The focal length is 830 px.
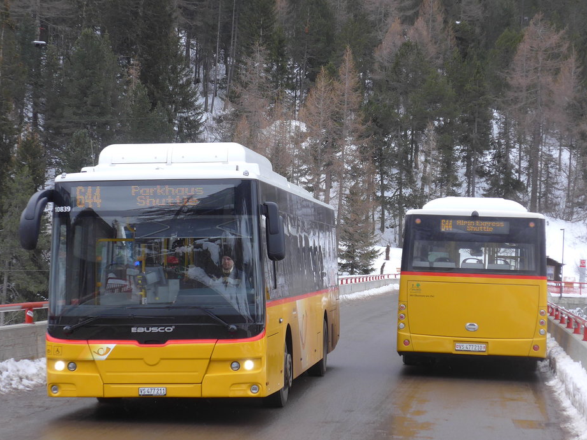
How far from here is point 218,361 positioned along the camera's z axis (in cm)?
917

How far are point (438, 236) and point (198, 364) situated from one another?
6914 millimetres

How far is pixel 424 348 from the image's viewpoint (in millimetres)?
14669

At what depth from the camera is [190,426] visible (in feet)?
31.4

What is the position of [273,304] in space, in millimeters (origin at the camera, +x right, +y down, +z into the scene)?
(-238, 1016, 9971)

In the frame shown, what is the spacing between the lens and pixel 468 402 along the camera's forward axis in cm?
1215

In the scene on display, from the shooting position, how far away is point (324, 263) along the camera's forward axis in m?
15.5

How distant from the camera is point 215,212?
940 centimetres

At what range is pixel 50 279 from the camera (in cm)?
908

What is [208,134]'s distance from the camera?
78312 mm

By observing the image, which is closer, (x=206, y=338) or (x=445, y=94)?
(x=206, y=338)

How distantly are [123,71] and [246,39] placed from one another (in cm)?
2189

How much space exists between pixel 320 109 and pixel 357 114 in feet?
17.6

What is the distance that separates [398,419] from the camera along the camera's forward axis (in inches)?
405

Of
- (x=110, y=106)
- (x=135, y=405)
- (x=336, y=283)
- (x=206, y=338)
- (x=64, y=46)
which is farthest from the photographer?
(x=64, y=46)

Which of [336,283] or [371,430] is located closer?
[371,430]

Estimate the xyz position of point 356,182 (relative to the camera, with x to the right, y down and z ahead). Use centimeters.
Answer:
(498, -300, 6554)

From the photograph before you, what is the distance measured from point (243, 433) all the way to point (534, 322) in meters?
6.94

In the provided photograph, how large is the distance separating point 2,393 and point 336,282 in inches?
317

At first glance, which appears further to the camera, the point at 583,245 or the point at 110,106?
the point at 583,245

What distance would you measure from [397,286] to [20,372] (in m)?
52.3

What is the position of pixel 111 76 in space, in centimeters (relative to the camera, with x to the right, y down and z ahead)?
(-1183, -929, 5339)

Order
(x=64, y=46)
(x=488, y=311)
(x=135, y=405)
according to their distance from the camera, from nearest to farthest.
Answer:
(x=135, y=405) → (x=488, y=311) → (x=64, y=46)
